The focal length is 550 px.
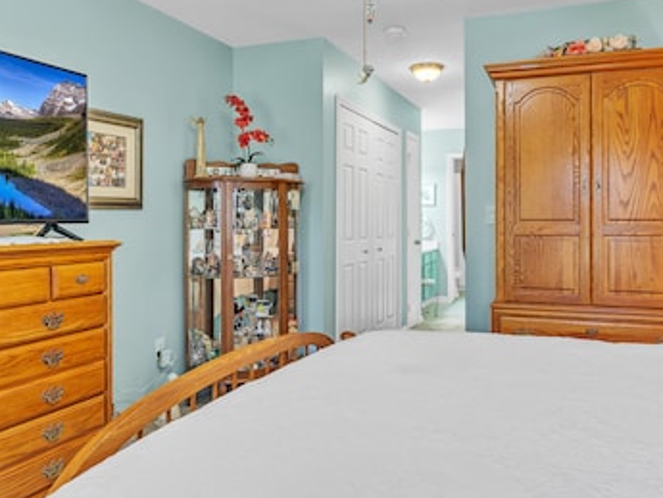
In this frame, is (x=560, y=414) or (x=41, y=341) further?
(x=41, y=341)

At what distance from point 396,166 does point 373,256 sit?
1061 millimetres

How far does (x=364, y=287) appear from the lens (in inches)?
186

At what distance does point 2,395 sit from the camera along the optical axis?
2070 millimetres

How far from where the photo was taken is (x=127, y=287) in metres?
3.32

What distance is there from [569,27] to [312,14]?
64.2 inches

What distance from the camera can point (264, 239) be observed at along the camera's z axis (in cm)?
375

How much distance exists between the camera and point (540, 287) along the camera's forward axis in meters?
2.79

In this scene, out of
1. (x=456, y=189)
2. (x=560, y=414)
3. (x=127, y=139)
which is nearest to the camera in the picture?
(x=560, y=414)

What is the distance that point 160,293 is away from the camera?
3585 mm

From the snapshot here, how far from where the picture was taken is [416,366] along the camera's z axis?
4.88 ft

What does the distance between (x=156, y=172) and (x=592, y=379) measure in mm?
2931

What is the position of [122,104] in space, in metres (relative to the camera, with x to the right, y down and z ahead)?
(-1.22, -0.85, 3.25)

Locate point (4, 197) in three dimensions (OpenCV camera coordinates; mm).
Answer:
(-1382, -229, 2420)

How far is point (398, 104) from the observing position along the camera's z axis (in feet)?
18.1

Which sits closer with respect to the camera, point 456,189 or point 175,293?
point 175,293

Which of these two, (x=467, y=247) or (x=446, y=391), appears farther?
(x=467, y=247)

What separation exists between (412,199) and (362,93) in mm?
1628

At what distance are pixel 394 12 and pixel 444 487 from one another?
10.5 feet

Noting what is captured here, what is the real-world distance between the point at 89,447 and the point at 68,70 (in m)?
2.31

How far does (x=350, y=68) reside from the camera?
4440 mm

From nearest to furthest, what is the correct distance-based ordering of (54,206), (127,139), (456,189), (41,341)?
(41,341) → (54,206) → (127,139) → (456,189)

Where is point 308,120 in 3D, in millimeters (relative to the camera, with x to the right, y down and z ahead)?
(-162, -958, 4006)
